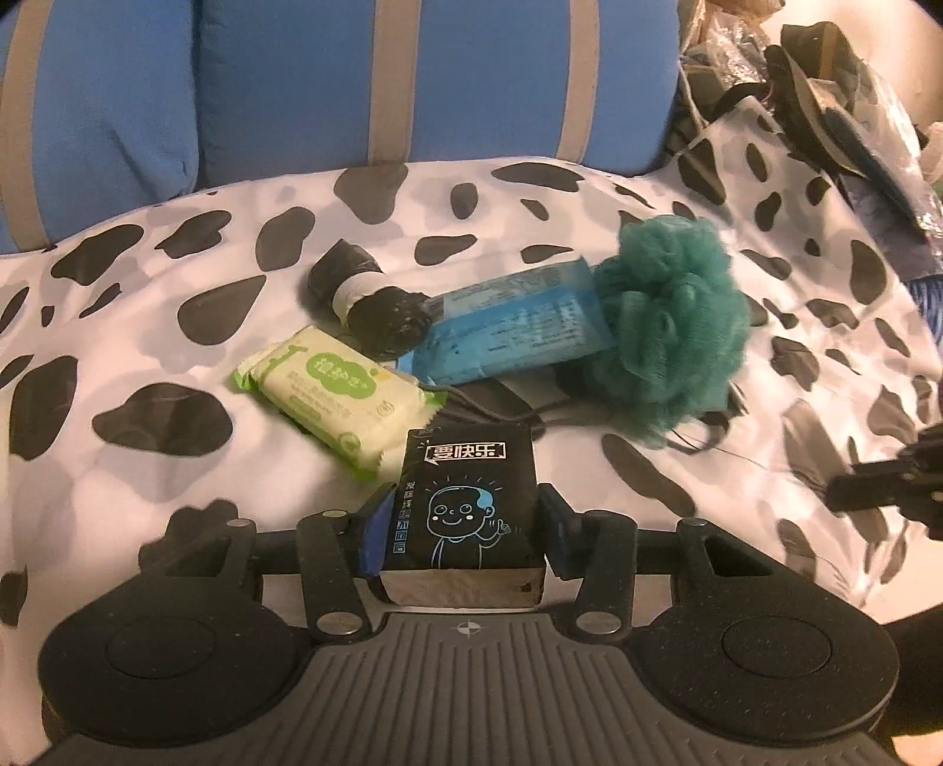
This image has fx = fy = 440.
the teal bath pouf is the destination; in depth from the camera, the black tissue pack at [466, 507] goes farther
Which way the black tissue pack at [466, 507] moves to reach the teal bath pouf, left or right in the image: right.
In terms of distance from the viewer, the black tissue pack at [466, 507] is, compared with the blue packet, closer.
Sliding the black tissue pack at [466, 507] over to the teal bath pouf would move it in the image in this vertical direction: up.
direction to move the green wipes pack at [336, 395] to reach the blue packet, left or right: right
